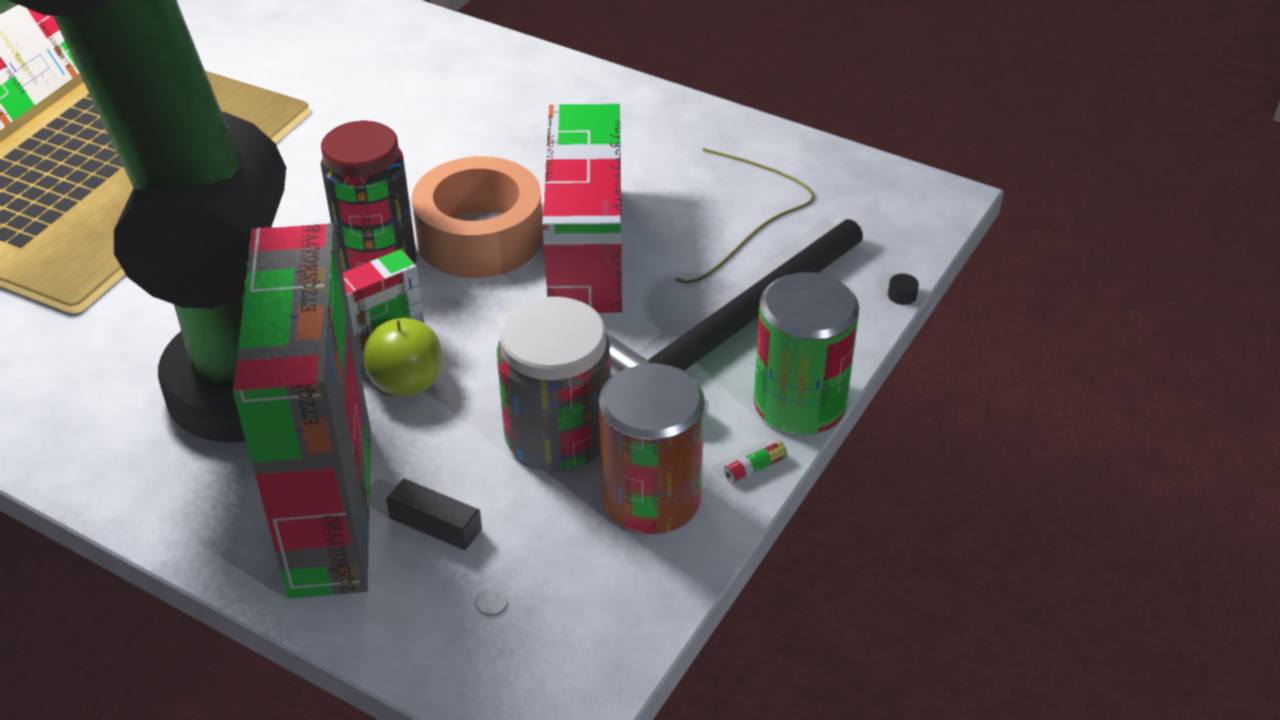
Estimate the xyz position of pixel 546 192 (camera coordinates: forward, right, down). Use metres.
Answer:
(1.248, -0.077, -0.138)

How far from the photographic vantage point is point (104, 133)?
1456 mm

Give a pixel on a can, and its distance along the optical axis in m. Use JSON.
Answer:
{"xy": [651, 448], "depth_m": 1.041}

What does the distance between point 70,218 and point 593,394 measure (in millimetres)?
561

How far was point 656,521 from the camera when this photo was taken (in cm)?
109.5

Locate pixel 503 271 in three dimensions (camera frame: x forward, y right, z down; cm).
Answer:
(132.2, -11.9, -7.7)

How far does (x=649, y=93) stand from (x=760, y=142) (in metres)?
0.136

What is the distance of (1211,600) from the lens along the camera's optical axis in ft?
6.934

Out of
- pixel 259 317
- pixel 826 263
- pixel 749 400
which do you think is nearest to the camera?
pixel 259 317

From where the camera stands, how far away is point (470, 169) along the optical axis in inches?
53.36

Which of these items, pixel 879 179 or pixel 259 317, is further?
pixel 879 179

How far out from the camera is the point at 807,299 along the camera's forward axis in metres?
1.132

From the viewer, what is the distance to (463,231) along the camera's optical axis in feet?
4.234

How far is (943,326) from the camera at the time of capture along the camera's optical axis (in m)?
2.525

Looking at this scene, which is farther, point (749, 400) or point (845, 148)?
point (845, 148)

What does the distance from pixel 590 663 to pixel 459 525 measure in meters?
0.141

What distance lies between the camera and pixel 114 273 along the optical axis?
4.297ft

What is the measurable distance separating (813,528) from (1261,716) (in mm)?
643
